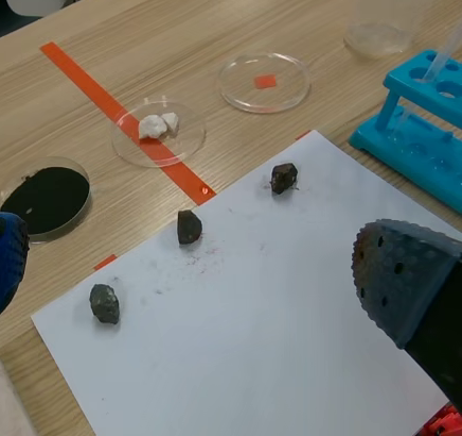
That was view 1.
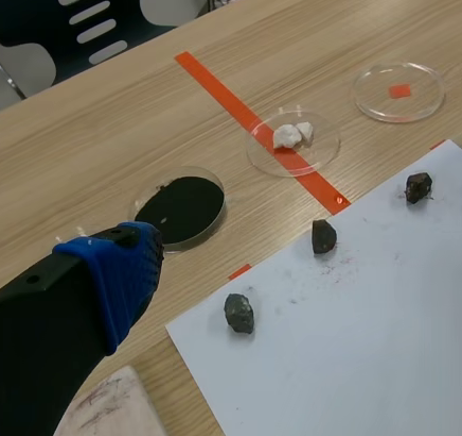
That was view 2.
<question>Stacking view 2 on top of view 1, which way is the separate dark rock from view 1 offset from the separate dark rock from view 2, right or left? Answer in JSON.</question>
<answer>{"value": "left"}</answer>
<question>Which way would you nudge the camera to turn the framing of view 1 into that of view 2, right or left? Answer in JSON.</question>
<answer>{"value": "left"}</answer>
